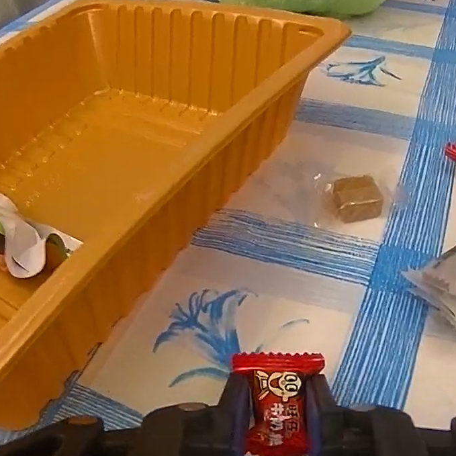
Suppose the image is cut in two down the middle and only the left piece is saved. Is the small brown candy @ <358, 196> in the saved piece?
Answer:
no
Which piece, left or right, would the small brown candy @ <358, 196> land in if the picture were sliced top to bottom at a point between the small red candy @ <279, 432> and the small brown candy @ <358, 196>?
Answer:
right
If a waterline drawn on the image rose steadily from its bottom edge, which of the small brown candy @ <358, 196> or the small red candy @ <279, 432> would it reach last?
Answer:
the small brown candy
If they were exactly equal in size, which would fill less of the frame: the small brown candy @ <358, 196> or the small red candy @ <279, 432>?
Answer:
the small brown candy
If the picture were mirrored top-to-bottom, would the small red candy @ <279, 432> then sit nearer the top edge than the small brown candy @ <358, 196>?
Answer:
yes
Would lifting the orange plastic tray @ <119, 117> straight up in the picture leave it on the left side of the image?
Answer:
yes
